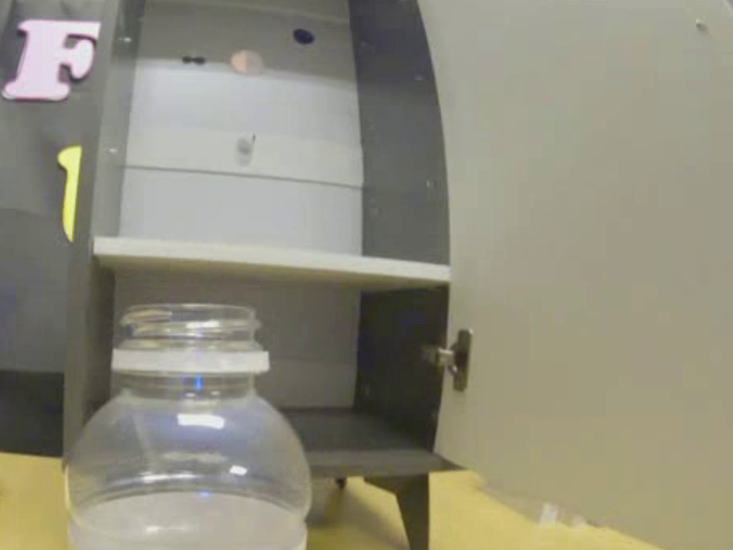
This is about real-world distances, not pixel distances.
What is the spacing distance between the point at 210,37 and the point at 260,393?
2.267 feet

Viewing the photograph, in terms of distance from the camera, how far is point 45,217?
103.3 cm

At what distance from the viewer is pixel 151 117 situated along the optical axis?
28.86 inches

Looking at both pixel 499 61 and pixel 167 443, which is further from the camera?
pixel 499 61

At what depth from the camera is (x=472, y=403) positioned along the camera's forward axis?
49.4cm

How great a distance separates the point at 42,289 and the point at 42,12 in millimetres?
1050

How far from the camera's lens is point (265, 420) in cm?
11.9

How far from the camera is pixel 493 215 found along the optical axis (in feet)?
1.645

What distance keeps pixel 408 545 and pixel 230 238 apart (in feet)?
1.820

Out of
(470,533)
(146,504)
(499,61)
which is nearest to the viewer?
(146,504)

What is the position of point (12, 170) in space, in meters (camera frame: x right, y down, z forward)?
(-0.834, -0.324, 1.016)

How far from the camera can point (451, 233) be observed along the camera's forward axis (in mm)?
579

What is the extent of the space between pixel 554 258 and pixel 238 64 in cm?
65.9

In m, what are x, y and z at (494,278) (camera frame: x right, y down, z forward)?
(0.126, 0.001, 0.490)

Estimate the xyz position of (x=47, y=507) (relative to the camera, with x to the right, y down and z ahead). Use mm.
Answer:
(-384, 340, 494)

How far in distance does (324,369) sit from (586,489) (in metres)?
0.510

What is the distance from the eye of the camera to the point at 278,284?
715 millimetres

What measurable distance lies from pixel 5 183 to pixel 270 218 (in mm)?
748

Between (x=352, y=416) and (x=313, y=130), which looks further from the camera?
(x=313, y=130)

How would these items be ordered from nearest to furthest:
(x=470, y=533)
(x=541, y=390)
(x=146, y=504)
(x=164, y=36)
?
(x=146, y=504)
(x=541, y=390)
(x=470, y=533)
(x=164, y=36)

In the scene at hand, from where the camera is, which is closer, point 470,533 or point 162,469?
point 162,469

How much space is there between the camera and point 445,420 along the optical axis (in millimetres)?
534

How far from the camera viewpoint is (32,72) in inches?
44.43
